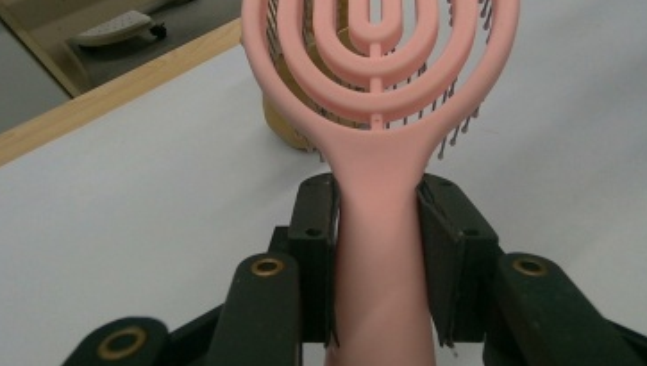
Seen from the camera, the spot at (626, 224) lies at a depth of one hundred ninety-six millimetres.
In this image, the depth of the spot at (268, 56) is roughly ninety-one millimetres.
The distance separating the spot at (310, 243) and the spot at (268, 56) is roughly forty-seven millimetres.
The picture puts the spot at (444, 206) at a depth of eighty millimetres.
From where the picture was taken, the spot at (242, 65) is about three hundred sixty-three millimetres away.
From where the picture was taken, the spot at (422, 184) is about eighty-nine millimetres away.
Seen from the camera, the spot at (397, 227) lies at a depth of eighty-two millimetres.
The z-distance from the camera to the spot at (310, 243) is seventy-one millimetres.
